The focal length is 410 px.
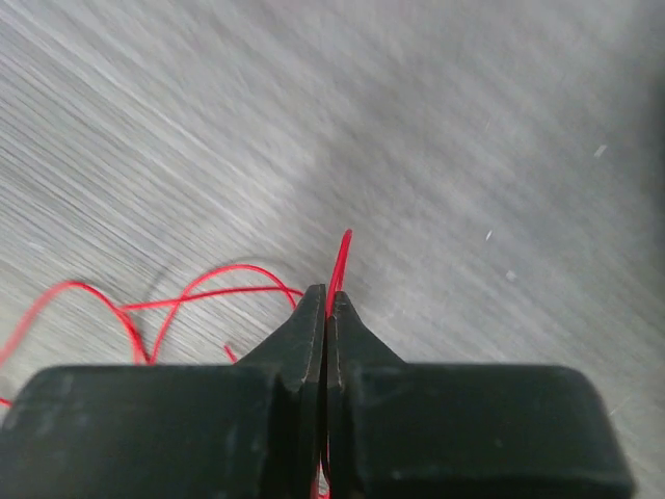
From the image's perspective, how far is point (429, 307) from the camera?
0.611 feet

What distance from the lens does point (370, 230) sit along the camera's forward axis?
178 millimetres

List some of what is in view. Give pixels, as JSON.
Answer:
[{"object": "red cable", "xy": [340, 265]}]

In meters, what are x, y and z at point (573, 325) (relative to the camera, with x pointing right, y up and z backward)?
(0.112, -0.036, -0.189)

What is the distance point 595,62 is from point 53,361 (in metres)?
0.273

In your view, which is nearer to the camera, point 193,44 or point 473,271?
point 193,44

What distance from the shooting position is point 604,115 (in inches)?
6.61

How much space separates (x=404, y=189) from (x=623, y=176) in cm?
9.5

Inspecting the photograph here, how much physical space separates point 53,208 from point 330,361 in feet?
0.519

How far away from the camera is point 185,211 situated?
6.91 inches

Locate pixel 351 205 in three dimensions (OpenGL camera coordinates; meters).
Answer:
(0.008, 0.019, -0.175)

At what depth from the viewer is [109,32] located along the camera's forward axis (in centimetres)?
15.9

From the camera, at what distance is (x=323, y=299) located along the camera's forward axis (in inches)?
4.89

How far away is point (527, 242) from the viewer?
18.0cm

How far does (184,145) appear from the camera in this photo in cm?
16.9

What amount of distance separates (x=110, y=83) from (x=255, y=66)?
0.059 meters
